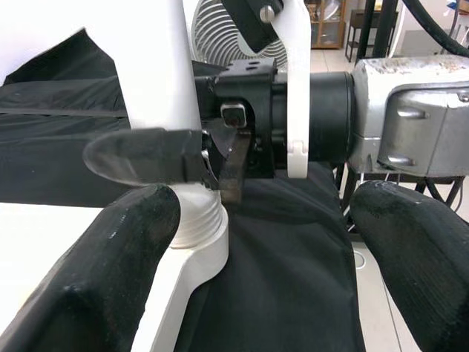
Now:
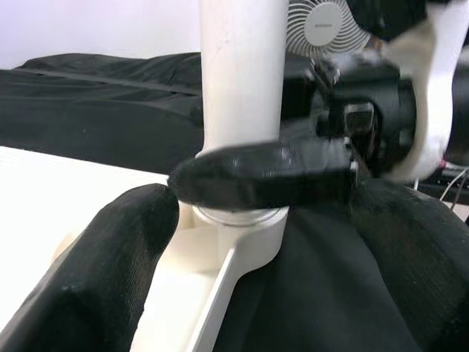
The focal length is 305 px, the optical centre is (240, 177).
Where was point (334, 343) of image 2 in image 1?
[273, 336]
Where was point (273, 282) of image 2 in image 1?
[222, 292]
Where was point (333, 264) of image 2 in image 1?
[272, 266]
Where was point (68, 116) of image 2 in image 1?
[14, 158]
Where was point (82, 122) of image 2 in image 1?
[29, 163]
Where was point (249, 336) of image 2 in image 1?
[203, 343]
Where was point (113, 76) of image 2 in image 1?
[56, 106]
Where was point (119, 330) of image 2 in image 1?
on the gripper
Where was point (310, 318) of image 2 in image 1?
[254, 319]
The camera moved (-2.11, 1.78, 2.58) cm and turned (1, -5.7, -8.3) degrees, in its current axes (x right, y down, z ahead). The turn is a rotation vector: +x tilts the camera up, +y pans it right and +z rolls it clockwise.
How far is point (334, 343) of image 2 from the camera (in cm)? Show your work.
Match in image 1: (273, 336)
Lens distortion: small
With the camera's turn undone = (273, 336) rotated by (-1, 5.7, 8.3) degrees = (280, 350)
Disparity in x = 280 - 334 = -54 px
Pixels from centre = 280 - 240 = 40 px
Depth = (focal length * move right - pixels from centre * move ahead) / disparity = (305 * (-2.11) - 40 * 2.58) / (-54) = (-643.55 - 103.2) / (-54) = -746.75 / (-54) = 13.8 cm
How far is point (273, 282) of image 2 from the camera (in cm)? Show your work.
Match in image 1: (222, 292)
Lens distortion: small
With the camera's turn undone = (222, 292) rotated by (-1, 5.7, 8.3) degrees = (235, 296)
Disparity in x = 235 - 273 = -38 px
Pixels from centre = 235 - 240 = -5 px
Depth = (focal length * move right - pixels from centre * move ahead) / disparity = (305 * (-2.11) - (-5) * 2.58) / (-38) = (-643.55 - (-12.9)) / (-38) = -630.65 / (-38) = 16.6 cm
